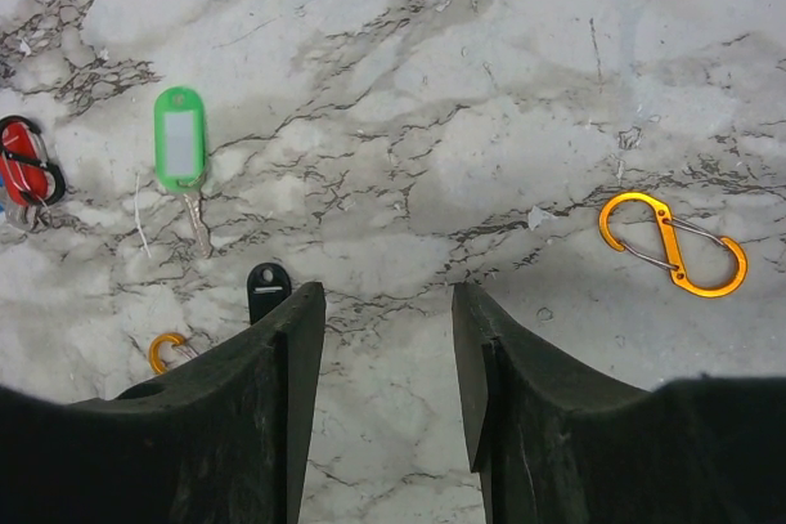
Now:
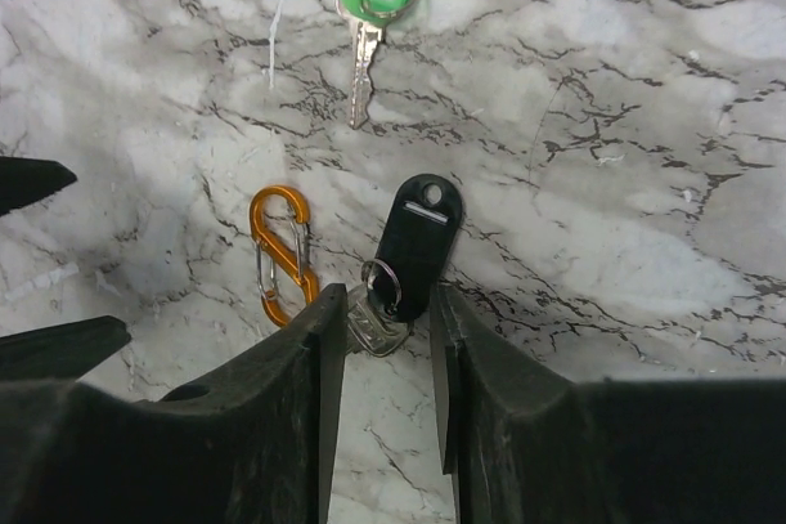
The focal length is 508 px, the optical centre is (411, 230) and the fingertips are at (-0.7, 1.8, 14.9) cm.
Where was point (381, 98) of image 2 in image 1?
[215, 232]
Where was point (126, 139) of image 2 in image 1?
[70, 337]
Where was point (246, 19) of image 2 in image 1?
[119, 222]
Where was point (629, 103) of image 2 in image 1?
[343, 171]
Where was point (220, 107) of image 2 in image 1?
[124, 284]
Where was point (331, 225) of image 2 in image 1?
[220, 327]
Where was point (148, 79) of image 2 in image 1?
[71, 288]
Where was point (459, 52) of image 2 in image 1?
[245, 185]
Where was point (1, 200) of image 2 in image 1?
out of view
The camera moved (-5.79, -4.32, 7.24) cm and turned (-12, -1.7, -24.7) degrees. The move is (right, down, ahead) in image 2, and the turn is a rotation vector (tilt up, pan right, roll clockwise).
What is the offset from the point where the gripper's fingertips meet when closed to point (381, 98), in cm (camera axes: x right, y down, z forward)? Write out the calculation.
Same point in image 1: (215, 232)
Lens distortion: small
With the camera's turn undone = (215, 232) rotated by (12, 1.7, 24.7) degrees = (265, 46)
Shift in x = 265 − 381 = -116 px
Pixels from centre = 265 − 411 = -146 px
Depth = (focal length × move right − pixels from centre × move ahead) / shift = (508 × (-5.79) − (-146) × 7.24) / (-116) = (-2941.32 − (-1057.04)) / (-116) = -1884.28 / (-116) = 16.2 cm
Right of the camera = (x − centre x) × depth / focal length = (381 − 411) × 16.2 / 508 = -1.0 cm
Down from the camera = (y − centre y) × depth / focal length = (98 − 230) × 16.2 / 508 = -4.2 cm
From the fingertips = (right, down, depth) − fingertips = (-1.0, -4.2, 16.2) − (-0.7, 1.8, 14.9) = (-0.3, -6.0, 1.3) cm
Would the fingertips close on that exact spot? no
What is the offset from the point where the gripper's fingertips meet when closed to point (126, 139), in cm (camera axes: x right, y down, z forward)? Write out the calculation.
Same point in image 1: (70, 337)
Lens distortion: small
With the camera's turn undone = (70, 337) rotated by (12, 1.7, 24.7) degrees = (98, 85)
Shift in y = 85 − 139 = -54 px
Pixels from centre = 85 − 230 = -145 px
Depth = (focal length × move down − pixels from centre × move ahead) / shift = (508 × (-4.32) − (-145) × 7.24) / (-54) = (-2194.56 − (-1049.8)) / (-54) = -1144.76 / (-54) = 21.2 cm
Right of the camera ≈ -12.1 cm
Down from the camera ≈ -3.8 cm
From the fingertips = (right, down, depth) − fingertips = (-12.1, -3.8, 21.2) − (-0.7, 1.8, 14.9) = (-11.4, -5.6, 6.3) cm
Would the fingertips close on that exact spot? no
